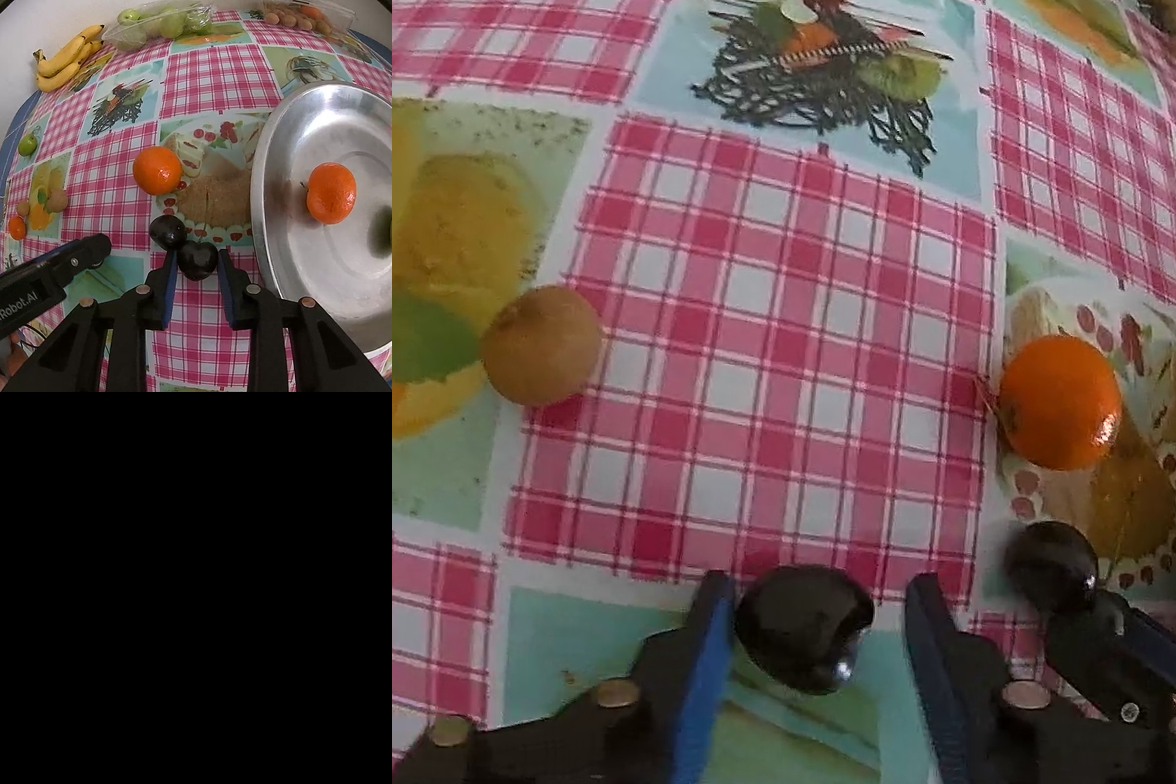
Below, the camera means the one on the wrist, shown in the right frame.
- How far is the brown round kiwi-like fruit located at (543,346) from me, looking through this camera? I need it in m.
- 0.103 metres.
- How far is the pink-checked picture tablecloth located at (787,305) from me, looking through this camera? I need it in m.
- 0.145 metres.
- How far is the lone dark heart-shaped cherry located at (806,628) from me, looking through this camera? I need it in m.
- 0.111 metres.
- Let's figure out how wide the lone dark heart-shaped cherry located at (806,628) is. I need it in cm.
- 2.8 centimetres.
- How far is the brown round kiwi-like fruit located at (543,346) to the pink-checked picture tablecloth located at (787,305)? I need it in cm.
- 6.5 centimetres.
